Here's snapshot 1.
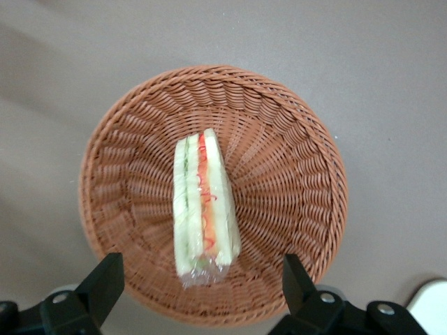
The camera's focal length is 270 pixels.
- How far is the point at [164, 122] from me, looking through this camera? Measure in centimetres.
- 32.4 centimetres.
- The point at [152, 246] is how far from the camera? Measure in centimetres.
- 35.2 centimetres.
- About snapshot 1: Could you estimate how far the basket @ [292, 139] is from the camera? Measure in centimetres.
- 30.5 centimetres.
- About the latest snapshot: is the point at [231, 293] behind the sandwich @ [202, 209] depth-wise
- Yes.
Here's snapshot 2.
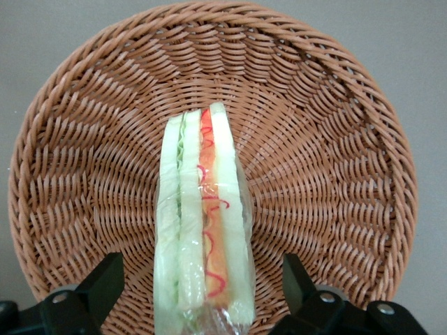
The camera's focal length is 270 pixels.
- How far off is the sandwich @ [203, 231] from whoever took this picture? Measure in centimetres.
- 13.9 centimetres.
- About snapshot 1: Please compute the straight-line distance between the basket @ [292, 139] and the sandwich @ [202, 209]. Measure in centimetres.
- 13.5 centimetres.
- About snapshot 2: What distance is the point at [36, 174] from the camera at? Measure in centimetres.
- 20.2 centimetres.
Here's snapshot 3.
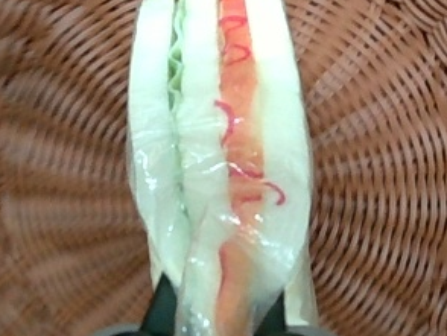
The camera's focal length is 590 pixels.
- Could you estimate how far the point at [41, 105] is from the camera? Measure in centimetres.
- 27.5 centimetres.
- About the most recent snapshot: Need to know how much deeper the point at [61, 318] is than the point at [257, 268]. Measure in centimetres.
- 15.3 centimetres.
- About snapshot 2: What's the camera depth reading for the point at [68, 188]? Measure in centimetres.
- 22.5 centimetres.
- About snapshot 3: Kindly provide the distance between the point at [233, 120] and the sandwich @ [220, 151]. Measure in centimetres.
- 0.9 centimetres.
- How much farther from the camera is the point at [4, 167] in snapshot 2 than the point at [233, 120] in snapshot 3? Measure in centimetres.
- 9.2 centimetres.
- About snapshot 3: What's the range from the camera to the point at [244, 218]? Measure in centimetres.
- 14.7 centimetres.
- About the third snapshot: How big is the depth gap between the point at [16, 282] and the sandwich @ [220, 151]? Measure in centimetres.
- 13.6 centimetres.
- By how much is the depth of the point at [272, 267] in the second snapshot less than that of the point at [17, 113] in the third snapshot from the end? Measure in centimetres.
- 10.8 centimetres.
